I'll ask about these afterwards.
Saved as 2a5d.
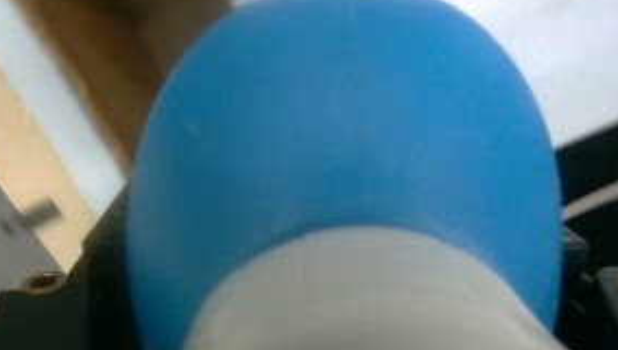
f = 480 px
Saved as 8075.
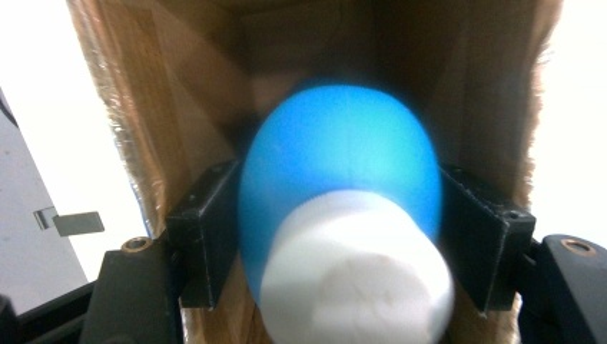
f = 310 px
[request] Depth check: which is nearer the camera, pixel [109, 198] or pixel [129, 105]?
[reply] pixel [129, 105]
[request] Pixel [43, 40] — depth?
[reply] 0.234 meters
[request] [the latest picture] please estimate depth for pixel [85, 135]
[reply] 0.257 meters
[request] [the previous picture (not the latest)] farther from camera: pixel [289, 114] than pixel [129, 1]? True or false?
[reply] false
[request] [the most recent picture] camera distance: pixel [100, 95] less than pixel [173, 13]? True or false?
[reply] true
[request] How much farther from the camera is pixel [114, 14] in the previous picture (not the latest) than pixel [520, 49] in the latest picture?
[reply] 0.264 meters
